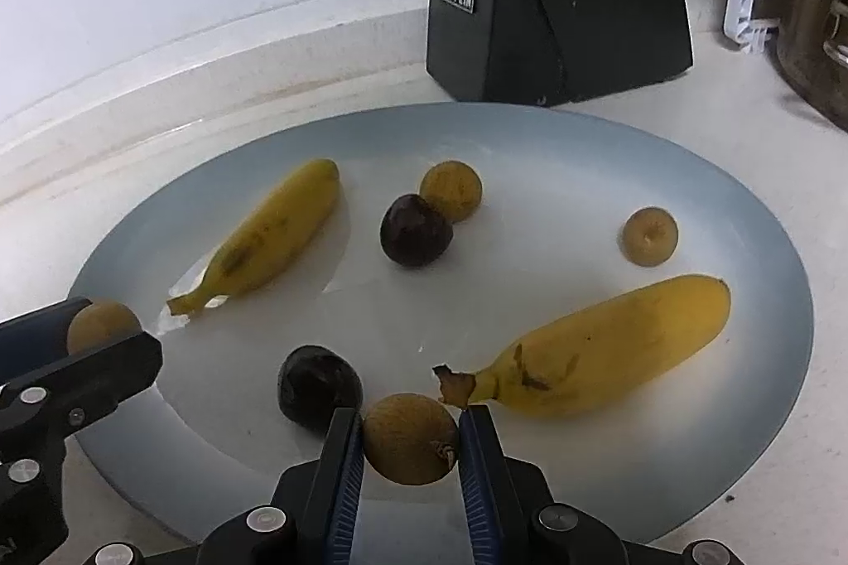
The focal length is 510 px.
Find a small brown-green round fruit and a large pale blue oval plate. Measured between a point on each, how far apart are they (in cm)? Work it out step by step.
Small brown-green round fruit: at (408, 433), depth: about 11.1 cm
Large pale blue oval plate: at (196, 448), depth: about 16.1 cm
Gap in the image plane: about 7.8 cm
Depth gap = 16.1 - 11.1 = 5.0 cm
Total distance = sqrt(gap in the image plane^2 + depth gap^2) = sqrt(7.8^2 + 5.0^2) = 9.3 cm
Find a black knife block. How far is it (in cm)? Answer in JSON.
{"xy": [560, 3], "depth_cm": 23.4}
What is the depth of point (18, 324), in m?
0.123
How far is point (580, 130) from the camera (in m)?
0.230
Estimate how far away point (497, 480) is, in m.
0.090
